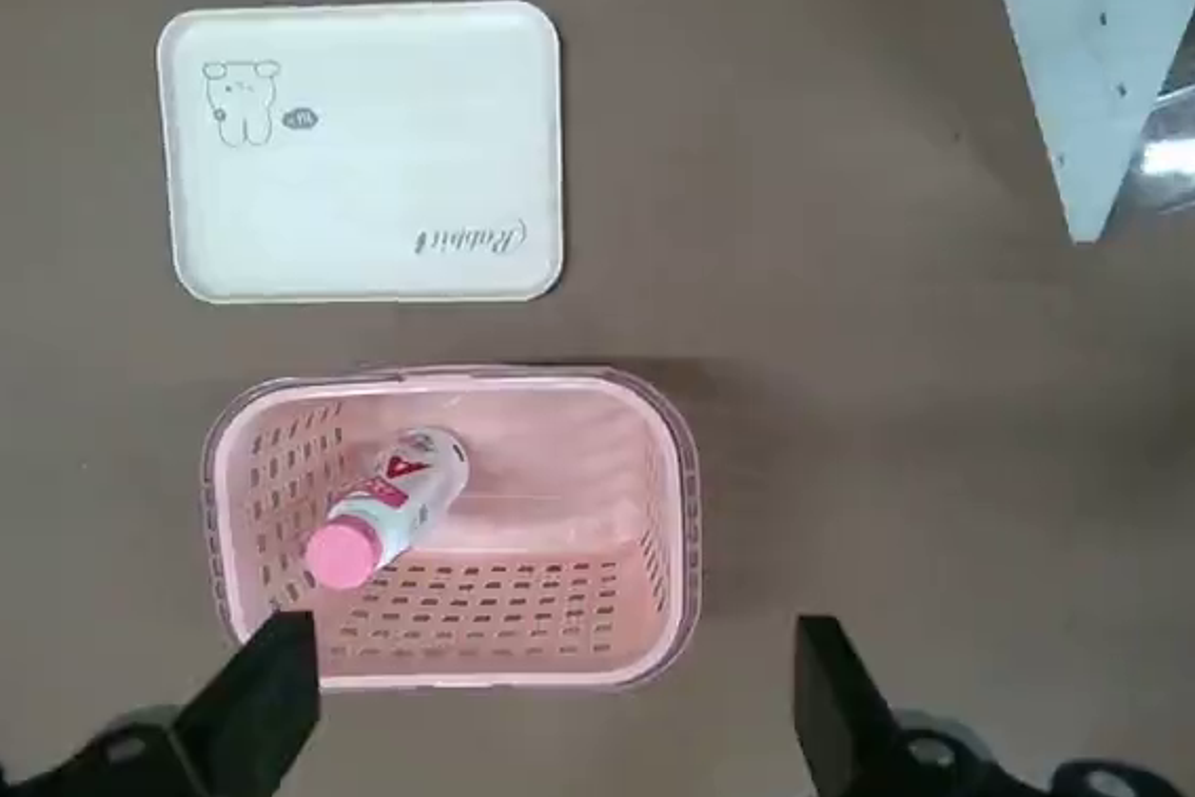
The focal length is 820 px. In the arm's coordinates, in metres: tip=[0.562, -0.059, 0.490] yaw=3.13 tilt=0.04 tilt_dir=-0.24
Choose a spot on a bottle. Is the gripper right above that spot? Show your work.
Bottle: pixel (420, 475)
Spot straight below the gripper: (618, 382)
Offset right in the picture ~ -0.137 m
Offset up in the picture ~ -0.074 m
Picture right, in the arm's axes = (cos(yaw), sin(yaw)) = (cos(3.13), sin(3.13)) = (-1.000, 0.012)
Picture up, in the arm's axes = (-sin(yaw), cos(yaw)) = (-0.012, -1.000)
Move = offset right * picture right + offset up * picture up = -0.137 * (-1.000, 0.012) + (-0.074) * (-0.012, -1.000) = (0.138, 0.072) m
Goal = tip + move = (0.562, -0.059) + (0.138, 0.072) = (0.700, 0.013) m
Length of the move = sqrt(0.138**2 + 0.072**2) = 0.156 m
Lined up (within 0.02 m)? 0.156 >= 0.02, so no
